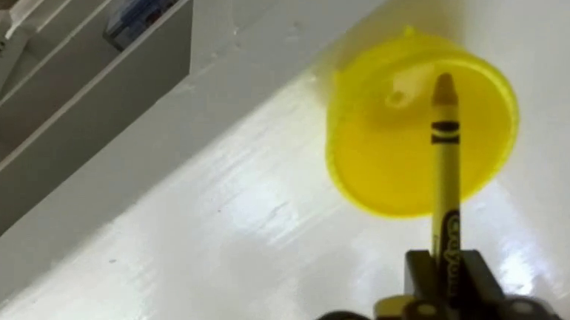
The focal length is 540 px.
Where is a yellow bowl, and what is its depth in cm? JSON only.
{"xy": [382, 151], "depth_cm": 17.8}
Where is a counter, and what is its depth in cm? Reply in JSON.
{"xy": [241, 241], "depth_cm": 22.3}
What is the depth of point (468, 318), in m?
0.151
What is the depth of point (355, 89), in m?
0.158
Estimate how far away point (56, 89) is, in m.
0.839
